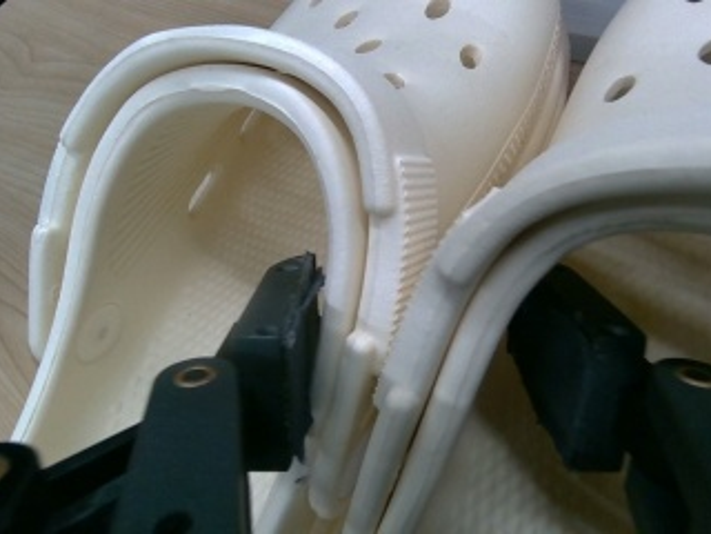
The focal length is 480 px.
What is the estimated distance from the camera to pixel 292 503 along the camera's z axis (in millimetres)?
83

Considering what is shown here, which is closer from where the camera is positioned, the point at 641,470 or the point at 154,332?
the point at 641,470

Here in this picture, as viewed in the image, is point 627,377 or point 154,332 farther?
point 154,332

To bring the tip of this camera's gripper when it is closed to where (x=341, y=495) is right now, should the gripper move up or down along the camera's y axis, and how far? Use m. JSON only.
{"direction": "down", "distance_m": 0.030}

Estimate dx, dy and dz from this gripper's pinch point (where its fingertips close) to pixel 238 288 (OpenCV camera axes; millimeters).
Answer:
(-52, 1, 49)

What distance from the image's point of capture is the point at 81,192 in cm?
11.2

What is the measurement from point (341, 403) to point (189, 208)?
0.339 feet

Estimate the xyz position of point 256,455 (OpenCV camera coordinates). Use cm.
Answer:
(-1.5, 2.9, 7.4)

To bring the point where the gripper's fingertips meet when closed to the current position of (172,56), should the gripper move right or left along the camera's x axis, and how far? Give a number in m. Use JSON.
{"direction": "left", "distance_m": 0.047}

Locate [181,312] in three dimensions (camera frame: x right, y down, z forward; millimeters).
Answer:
(-54, 14, 152)

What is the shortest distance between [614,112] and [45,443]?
13.6cm

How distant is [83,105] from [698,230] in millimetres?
113

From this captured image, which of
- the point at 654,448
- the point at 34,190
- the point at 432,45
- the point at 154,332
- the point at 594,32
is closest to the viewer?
the point at 654,448

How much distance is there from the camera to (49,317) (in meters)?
0.12

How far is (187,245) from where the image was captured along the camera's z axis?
0.512 feet

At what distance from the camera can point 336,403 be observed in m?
0.07

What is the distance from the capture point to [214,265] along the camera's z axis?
0.16 metres

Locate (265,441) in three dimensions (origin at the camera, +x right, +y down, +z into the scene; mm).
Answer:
(-13, 26, 73)

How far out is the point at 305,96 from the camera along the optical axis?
0.08m

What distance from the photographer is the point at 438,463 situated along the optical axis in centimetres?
7.9

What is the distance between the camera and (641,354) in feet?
0.22

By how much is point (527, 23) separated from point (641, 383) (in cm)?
10.2

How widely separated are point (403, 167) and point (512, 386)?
0.08m

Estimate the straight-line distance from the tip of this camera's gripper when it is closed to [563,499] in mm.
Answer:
66

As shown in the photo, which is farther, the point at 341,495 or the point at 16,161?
the point at 16,161

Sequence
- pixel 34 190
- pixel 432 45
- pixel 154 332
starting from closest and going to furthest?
pixel 432 45 < pixel 154 332 < pixel 34 190
